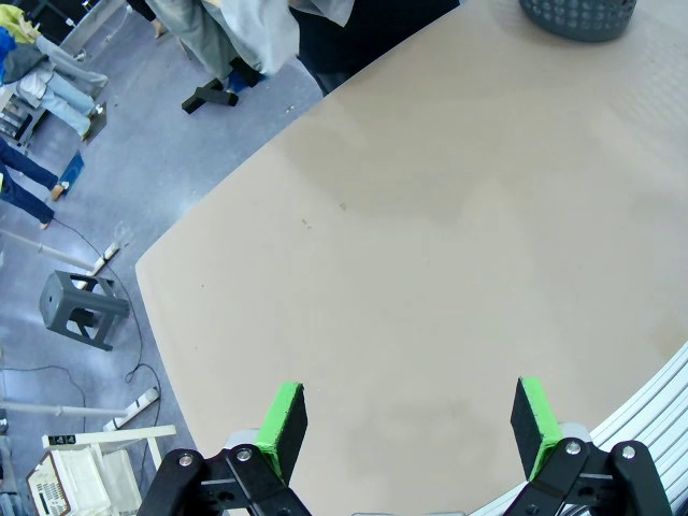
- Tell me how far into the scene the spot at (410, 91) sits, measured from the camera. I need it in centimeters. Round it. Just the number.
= 52
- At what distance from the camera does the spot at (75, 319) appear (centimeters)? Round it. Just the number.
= 177
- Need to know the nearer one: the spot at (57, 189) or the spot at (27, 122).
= spot at (57, 189)
